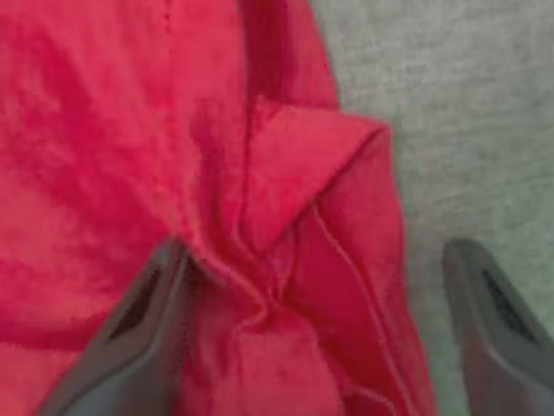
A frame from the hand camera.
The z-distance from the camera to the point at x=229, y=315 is 4 inches.
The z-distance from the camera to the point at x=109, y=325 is 3 inches.
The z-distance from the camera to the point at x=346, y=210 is 4 inches.
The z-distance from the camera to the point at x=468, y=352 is 3 inches.
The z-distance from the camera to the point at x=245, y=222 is 4 inches.
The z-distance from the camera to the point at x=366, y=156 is 4 inches.
